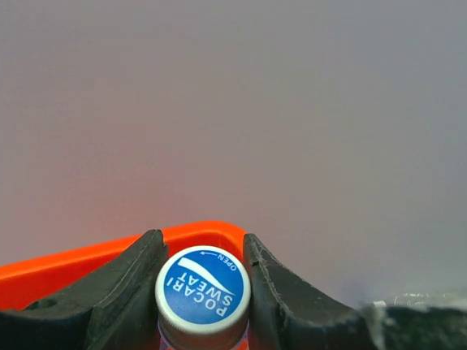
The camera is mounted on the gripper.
Measure the width of the blue label at [204, 283] from the image. Answer in centimetres. Just the number.
=> 2.3
Looking at this photo, what's the depth of the blue label at [204, 283], in centimetres? Just the number.
=> 10.4
